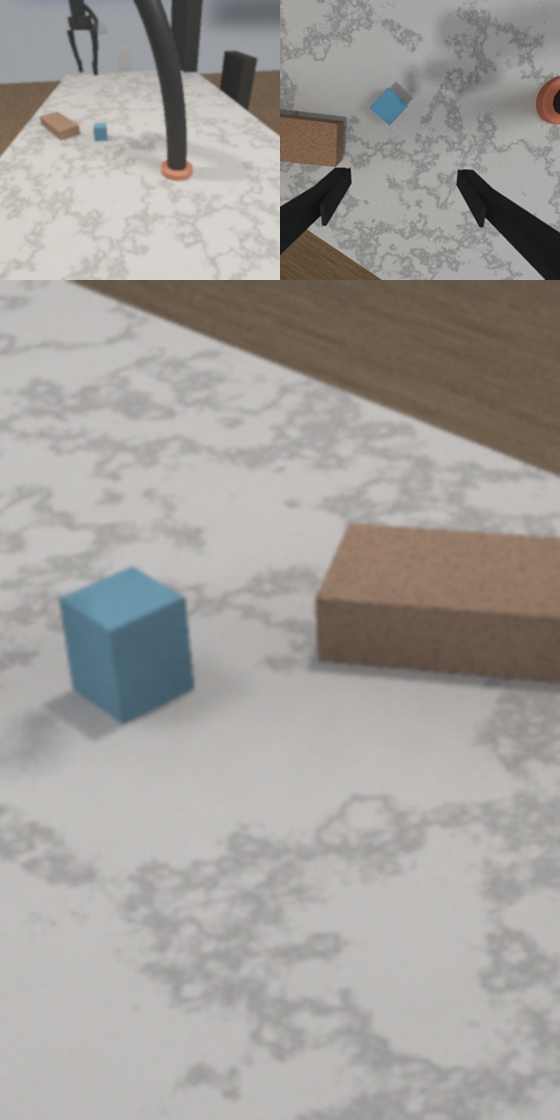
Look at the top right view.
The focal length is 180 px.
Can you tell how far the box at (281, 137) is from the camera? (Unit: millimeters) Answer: 295 millimeters
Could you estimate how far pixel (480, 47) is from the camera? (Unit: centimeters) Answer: 33.4 centimeters
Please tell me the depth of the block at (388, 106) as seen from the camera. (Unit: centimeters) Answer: 28.7 centimeters
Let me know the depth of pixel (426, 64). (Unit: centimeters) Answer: 33.1 centimeters
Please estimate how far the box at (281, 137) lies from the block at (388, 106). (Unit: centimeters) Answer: 19.2 centimeters
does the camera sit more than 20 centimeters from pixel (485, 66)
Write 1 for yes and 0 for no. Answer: 1
